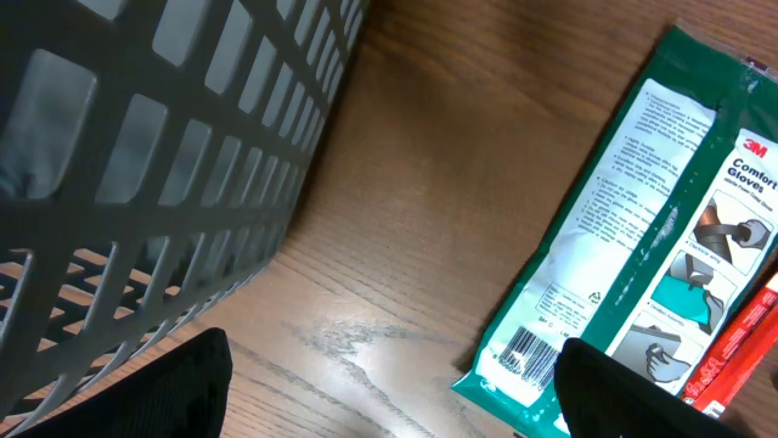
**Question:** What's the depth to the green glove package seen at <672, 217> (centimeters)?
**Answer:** 26.4

